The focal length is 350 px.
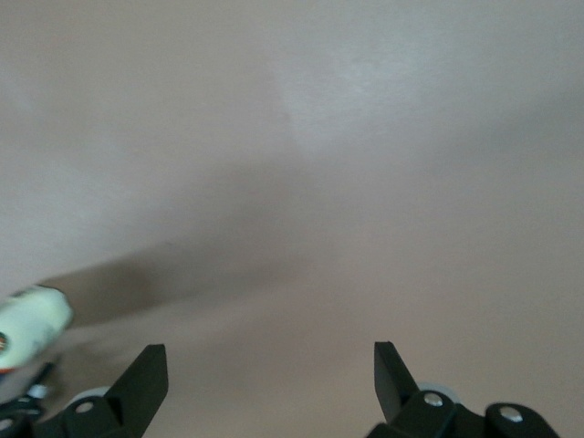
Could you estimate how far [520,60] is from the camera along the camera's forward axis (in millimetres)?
390

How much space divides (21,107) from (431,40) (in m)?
0.470

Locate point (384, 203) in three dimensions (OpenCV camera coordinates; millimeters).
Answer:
(110, -20, 429)

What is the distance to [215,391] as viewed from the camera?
19.44 inches

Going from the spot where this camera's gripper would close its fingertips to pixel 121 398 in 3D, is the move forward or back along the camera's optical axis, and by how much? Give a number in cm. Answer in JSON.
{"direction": "back", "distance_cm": 5.1}

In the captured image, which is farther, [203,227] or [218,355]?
[218,355]

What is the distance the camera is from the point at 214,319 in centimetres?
46.7

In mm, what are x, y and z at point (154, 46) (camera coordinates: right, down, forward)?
(-155, -193, 388)

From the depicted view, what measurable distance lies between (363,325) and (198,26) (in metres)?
0.412

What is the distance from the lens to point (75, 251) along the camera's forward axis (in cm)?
44.4

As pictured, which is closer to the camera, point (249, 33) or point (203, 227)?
point (249, 33)

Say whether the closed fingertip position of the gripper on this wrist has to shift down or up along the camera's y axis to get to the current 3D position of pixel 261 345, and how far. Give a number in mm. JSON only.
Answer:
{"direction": "down", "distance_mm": 109}

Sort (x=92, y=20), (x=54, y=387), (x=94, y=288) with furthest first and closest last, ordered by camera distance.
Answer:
(x=54, y=387) → (x=94, y=288) → (x=92, y=20)

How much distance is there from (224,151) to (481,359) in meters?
0.439

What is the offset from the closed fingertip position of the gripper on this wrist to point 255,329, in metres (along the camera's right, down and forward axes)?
(-0.042, 0.086, 0.307)

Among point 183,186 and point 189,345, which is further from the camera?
point 189,345

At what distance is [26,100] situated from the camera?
0.402 m

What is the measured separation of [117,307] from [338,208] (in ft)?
1.042

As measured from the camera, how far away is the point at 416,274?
0.450 m

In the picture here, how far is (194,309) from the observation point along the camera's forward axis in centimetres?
46.4

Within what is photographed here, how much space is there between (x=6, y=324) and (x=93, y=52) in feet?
1.022

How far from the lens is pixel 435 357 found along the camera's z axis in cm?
48.0

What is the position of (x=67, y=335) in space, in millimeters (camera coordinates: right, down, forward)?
(-307, 155, 472)

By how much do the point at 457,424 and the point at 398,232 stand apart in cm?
35.3

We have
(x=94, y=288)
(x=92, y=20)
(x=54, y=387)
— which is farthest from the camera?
(x=54, y=387)

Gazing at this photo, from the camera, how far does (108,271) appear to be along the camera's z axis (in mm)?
451

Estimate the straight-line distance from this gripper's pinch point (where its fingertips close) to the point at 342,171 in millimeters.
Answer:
290
